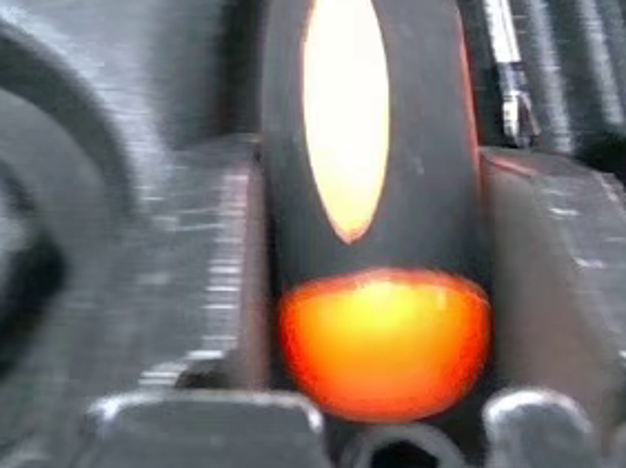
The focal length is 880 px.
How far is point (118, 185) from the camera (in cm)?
10.9
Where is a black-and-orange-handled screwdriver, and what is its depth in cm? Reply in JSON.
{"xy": [369, 120], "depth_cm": 8.4}
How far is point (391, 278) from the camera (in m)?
0.078
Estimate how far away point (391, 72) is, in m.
0.086
